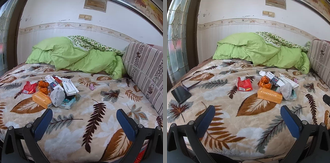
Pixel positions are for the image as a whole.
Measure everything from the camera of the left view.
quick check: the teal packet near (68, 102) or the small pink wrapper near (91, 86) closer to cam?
teal packet
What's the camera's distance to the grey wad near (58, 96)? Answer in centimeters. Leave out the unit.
26.3
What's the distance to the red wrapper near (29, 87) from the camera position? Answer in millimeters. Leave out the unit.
357
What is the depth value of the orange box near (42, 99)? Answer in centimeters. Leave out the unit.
27.1
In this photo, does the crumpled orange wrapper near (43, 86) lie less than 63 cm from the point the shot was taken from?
Yep
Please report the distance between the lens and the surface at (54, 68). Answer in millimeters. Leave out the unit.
680
